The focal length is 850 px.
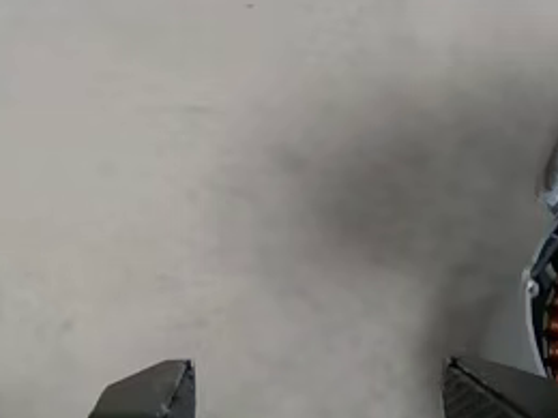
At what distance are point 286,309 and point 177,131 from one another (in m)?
0.057

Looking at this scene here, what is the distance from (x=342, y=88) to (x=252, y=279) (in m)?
0.073

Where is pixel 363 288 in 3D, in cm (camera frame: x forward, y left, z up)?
(19.4, -1.9, -1.8)

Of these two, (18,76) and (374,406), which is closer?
(374,406)

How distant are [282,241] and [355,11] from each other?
0.313 ft

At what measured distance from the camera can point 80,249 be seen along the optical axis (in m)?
0.184

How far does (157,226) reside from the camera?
0.193 meters

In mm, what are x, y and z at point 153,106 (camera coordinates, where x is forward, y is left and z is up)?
(219, 32, 26)

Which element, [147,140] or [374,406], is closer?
[374,406]

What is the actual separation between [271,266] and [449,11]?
122 mm

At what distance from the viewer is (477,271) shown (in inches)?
8.08

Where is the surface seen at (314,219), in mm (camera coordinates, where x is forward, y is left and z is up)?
(205, -8, -3)

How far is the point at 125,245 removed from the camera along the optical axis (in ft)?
0.616

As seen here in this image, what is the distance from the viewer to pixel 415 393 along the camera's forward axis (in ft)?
0.585

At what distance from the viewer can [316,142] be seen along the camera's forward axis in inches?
8.79

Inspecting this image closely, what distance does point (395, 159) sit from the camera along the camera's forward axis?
22.5cm

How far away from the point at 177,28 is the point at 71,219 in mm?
76

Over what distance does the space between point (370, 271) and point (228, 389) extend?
4.8 cm

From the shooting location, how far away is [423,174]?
8.80 inches

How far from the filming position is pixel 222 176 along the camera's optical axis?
0.683ft
